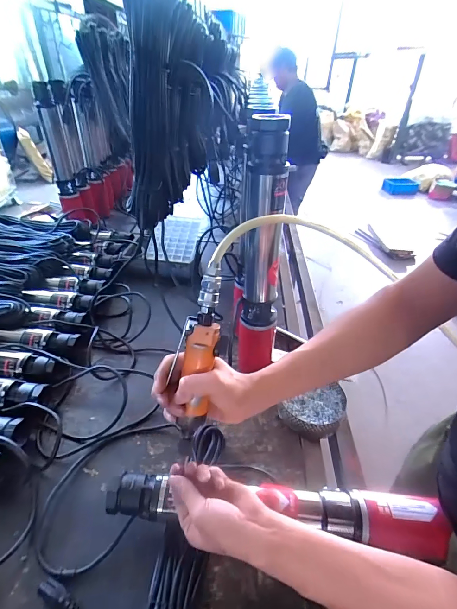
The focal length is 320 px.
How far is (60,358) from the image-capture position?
28.04 inches

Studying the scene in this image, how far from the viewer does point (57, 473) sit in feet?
1.87

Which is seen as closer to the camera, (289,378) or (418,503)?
(289,378)

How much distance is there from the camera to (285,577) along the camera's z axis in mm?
327

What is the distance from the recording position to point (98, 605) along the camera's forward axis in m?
0.43

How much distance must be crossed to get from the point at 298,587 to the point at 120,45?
1.59 meters

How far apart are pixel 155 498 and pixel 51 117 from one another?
4.068 ft

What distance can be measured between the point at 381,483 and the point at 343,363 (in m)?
1.20

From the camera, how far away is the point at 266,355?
77.0 centimetres

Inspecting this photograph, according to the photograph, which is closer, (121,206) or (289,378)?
(289,378)

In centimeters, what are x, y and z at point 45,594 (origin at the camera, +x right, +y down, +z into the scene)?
(-24.1, 38.2, 42.6)

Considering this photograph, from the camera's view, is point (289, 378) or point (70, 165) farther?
point (70, 165)

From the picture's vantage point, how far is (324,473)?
0.58m

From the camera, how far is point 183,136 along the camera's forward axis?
0.89 m

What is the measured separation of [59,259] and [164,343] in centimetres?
44.3

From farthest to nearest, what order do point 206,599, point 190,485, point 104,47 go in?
point 104,47 → point 206,599 → point 190,485

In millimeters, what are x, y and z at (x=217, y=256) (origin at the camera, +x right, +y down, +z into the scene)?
(-12, -54, 367)

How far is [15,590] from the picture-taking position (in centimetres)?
45.0

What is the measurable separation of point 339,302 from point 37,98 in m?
2.25

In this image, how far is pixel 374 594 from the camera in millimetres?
301

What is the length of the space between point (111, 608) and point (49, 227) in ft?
3.63

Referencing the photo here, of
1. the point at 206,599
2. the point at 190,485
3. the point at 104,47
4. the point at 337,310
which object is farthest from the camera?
the point at 337,310

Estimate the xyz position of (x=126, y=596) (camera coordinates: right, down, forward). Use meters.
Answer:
(-0.138, 0.397, 0.439)
